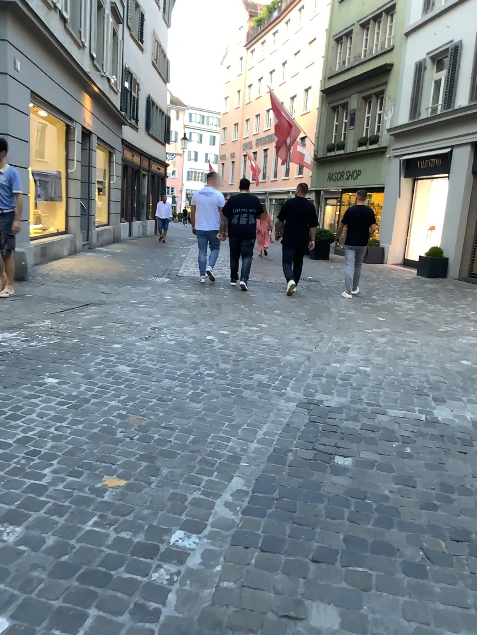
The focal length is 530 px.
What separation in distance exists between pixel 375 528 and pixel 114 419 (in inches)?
62.0

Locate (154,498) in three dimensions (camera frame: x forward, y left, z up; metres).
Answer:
(2.28, 0.36, -0.81)

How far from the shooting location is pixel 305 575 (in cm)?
186

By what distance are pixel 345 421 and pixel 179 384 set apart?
1.19 meters

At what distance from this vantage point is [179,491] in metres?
2.36

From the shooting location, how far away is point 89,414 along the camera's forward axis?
3.08 meters

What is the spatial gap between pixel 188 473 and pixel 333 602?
982mm

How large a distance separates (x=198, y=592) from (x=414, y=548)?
2.85 ft

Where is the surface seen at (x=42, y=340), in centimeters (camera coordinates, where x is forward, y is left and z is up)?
(447, 165, -25)

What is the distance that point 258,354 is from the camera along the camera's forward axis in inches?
185

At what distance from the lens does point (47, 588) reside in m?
1.70

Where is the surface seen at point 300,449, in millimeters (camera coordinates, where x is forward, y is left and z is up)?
(2908, -347, -764)

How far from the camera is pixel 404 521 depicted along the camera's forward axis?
2.23 m

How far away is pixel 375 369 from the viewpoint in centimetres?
447

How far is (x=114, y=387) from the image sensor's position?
3.56 meters

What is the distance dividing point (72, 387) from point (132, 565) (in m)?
1.83

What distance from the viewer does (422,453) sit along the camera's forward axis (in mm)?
2902

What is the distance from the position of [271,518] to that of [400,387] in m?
2.18
